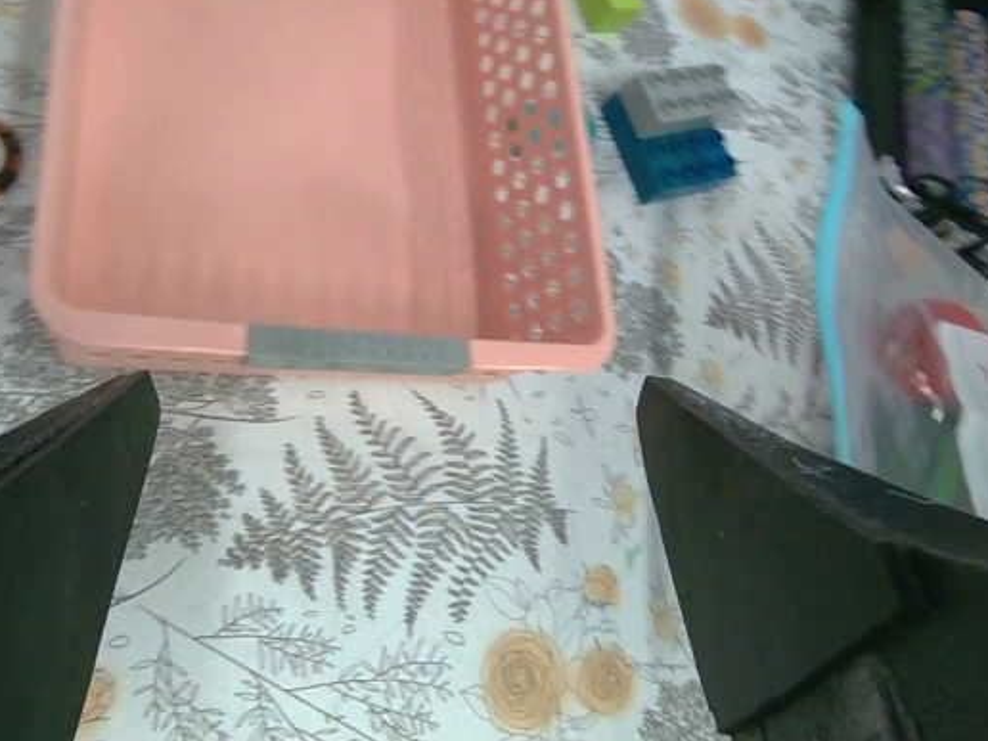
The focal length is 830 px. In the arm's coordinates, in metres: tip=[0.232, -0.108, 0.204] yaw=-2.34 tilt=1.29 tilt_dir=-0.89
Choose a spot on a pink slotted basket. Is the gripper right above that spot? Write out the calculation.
Pink slotted basket: at (320, 211)
Going straight down, the gripper lands at: (201, 520)
Offset right in the picture ≈ 0.041 m
Offset up in the picture ≈ 0.140 m
Picture right, in the arm's axes = (cos(yaw), sin(yaw)) = (cos(-2.34), sin(-2.34)) = (-0.696, -0.718)
Picture up, in the arm's axes = (-sin(yaw), cos(yaw)) = (0.718, -0.696)
Move = offset right · picture right + offset up · picture up = 0.041 · (-0.696, -0.718) + 0.140 · (0.718, -0.696) = (0.072, -0.127) m
Target = tip + move = (0.232, -0.108) + (0.072, -0.127) = (0.304, -0.235) m
Distance to move = √(0.072² + (-0.127)²) = 0.146 m
Lined up (within 0.02 m)? 0.146 ≥ 0.02, so no
